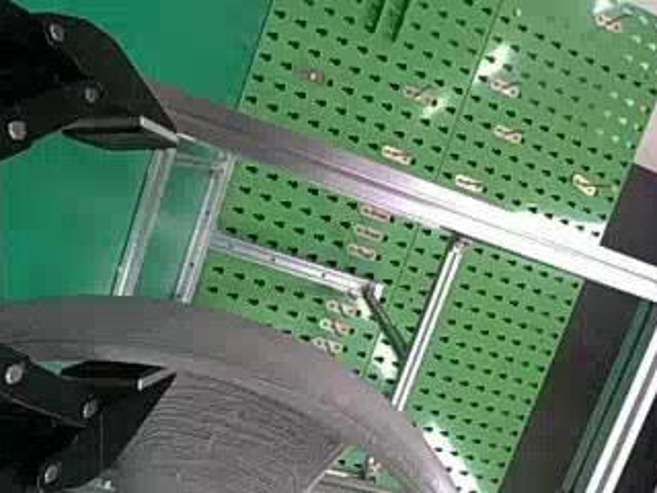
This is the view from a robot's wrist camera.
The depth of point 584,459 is 11.3in.
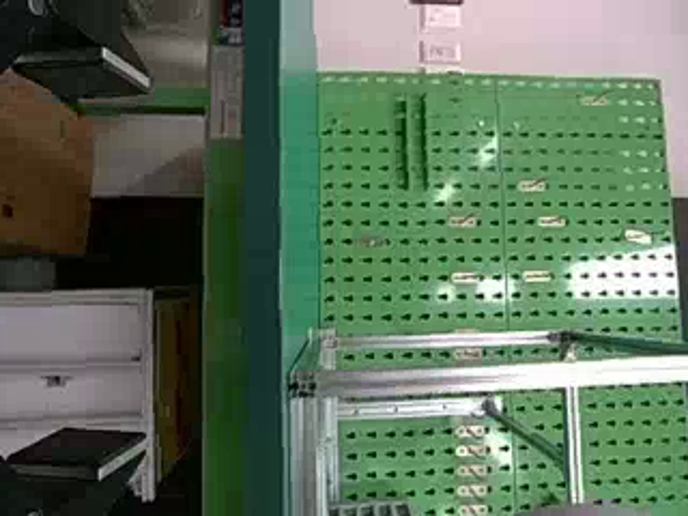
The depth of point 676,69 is 56.0in.
